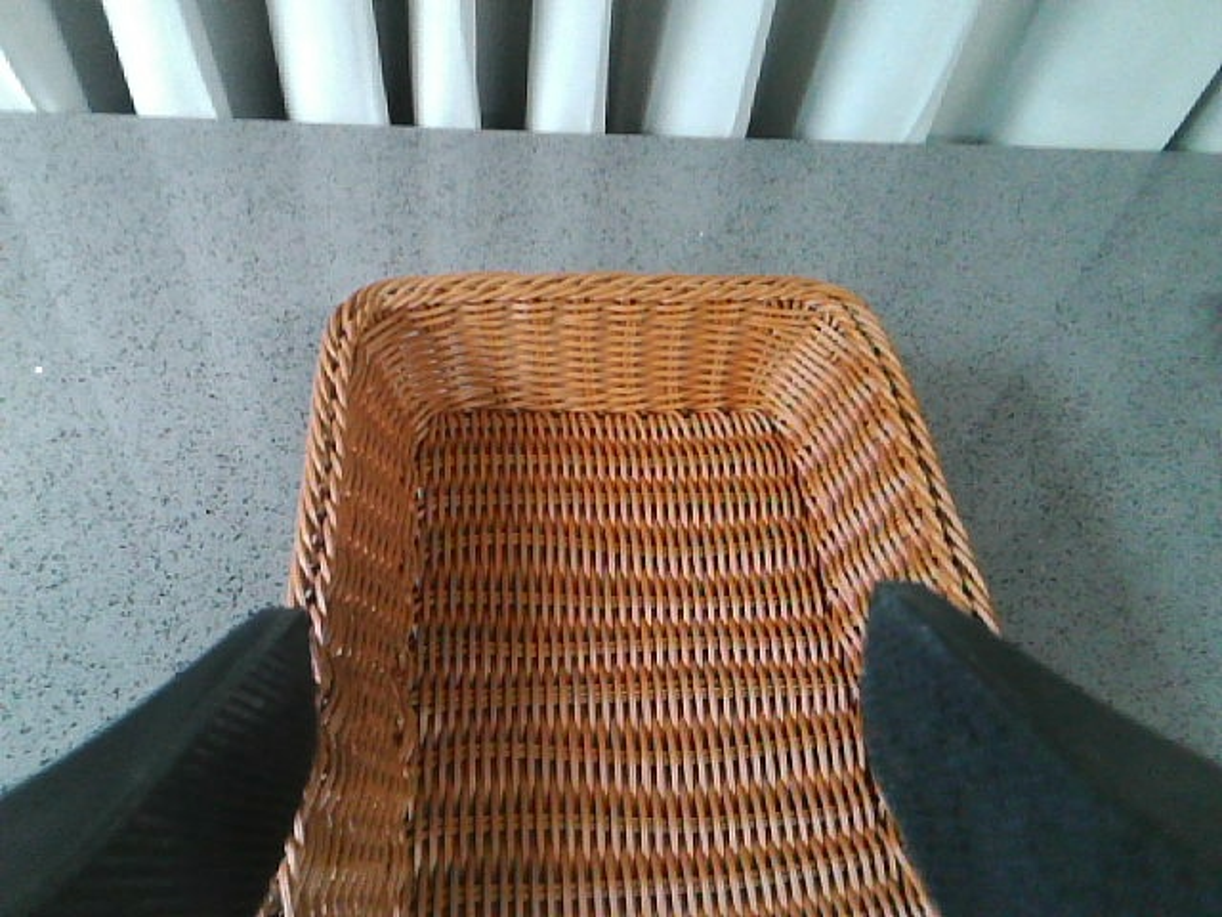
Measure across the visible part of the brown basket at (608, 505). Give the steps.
True size ≈ 24.3 cm
Edges: (291, 595), (986, 595)
Apparent size = 986 − 291 = 695 px
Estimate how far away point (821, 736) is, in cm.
35.4
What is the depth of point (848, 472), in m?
0.403
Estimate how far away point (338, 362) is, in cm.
38.0
